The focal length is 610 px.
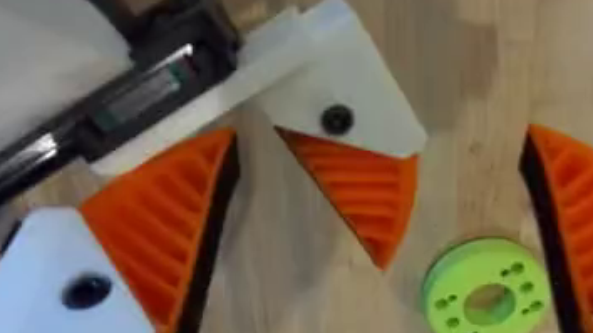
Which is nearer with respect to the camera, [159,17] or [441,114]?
[159,17]

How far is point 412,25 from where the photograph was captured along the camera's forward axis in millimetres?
356

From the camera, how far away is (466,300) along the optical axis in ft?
1.46

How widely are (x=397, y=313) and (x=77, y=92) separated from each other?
341mm

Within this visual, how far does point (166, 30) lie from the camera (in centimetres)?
17.1

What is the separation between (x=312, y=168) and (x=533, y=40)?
0.717 feet

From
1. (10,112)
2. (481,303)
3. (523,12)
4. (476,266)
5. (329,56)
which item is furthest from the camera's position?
(481,303)

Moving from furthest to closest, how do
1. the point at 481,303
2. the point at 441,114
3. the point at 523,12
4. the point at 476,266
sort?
the point at 481,303 > the point at 476,266 > the point at 441,114 > the point at 523,12

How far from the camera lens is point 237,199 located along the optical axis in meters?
0.41

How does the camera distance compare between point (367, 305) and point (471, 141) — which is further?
point (367, 305)

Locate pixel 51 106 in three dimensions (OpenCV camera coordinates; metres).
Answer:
(-0.062, -0.016, 0.164)

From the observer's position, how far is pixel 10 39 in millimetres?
127

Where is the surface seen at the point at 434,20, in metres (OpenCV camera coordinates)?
(0.082, -0.087, 0.354)

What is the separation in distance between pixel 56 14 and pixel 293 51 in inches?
2.40

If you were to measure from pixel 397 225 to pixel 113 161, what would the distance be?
102 millimetres

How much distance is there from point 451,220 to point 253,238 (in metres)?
0.14

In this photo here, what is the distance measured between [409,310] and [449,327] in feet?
0.10

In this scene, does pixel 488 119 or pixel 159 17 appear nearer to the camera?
pixel 159 17

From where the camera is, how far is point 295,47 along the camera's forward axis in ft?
0.56

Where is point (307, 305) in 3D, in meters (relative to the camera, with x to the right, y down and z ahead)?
(0.009, 0.100, 0.447)

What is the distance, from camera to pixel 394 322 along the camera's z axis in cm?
45.6

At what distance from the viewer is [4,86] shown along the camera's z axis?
14.2 centimetres

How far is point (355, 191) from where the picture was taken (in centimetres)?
21.5
